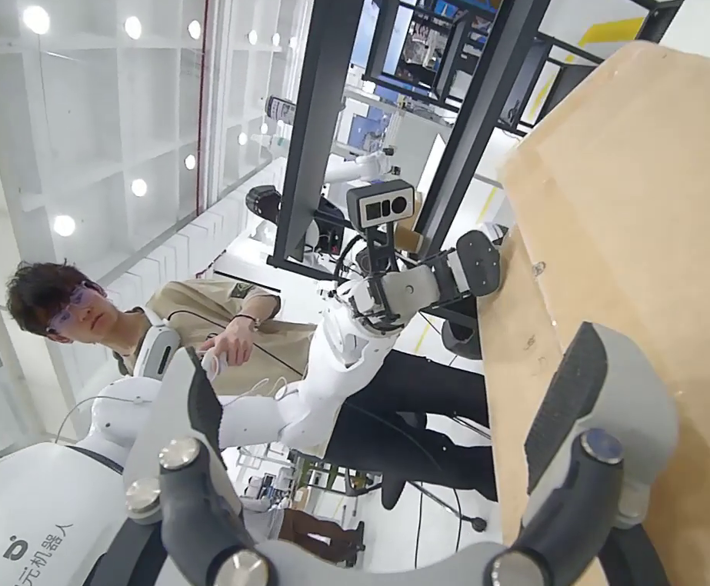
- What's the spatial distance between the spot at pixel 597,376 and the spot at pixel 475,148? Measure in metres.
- Approximately 0.701 m.
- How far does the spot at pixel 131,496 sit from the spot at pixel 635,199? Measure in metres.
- Approximately 0.221 m.
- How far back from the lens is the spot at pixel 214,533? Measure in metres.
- Approximately 0.065 m.
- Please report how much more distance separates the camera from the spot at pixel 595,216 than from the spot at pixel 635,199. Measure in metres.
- Approximately 0.026 m.
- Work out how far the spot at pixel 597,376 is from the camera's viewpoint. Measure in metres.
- Approximately 0.075 m.
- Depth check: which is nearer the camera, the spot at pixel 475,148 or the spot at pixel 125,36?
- The spot at pixel 475,148.
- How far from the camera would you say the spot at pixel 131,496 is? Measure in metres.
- Approximately 0.078 m.
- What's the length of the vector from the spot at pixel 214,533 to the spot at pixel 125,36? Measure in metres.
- Approximately 5.508 m.
